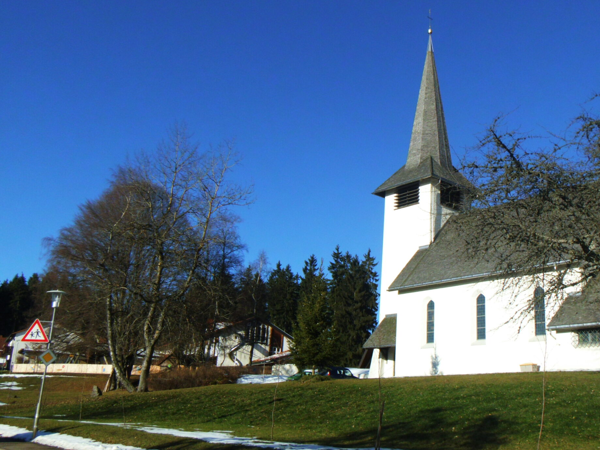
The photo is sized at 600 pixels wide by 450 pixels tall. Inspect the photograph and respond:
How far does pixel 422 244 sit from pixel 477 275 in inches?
332

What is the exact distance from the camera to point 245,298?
201 ft

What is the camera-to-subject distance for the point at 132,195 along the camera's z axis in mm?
33274

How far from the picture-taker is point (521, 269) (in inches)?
715

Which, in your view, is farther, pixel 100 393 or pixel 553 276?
pixel 100 393

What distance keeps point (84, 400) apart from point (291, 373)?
82.7 ft

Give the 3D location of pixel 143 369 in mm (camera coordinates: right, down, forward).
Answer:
(-8519, 7940, 31350)

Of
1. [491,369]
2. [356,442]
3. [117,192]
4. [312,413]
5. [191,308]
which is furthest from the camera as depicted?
[117,192]

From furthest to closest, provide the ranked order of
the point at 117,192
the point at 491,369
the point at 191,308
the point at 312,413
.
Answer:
1. the point at 117,192
2. the point at 191,308
3. the point at 491,369
4. the point at 312,413

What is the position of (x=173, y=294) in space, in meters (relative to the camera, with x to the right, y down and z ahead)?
(-6.94, 3.86, 31.34)

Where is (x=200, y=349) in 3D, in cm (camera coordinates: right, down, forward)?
(-790, 1001, 4537)

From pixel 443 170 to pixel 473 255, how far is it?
22.7 metres

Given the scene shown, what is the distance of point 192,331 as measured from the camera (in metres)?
36.3

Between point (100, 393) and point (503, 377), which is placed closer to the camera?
point (503, 377)

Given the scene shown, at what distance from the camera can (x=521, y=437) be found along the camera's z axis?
14.6m

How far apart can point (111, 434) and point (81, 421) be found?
636 centimetres

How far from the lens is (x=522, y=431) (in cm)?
1505

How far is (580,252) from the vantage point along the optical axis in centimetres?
1652

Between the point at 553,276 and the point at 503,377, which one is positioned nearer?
the point at 553,276

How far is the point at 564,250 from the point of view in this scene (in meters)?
16.7

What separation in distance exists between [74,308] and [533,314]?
1205 inches

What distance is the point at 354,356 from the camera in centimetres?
6586

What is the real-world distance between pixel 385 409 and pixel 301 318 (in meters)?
16.2
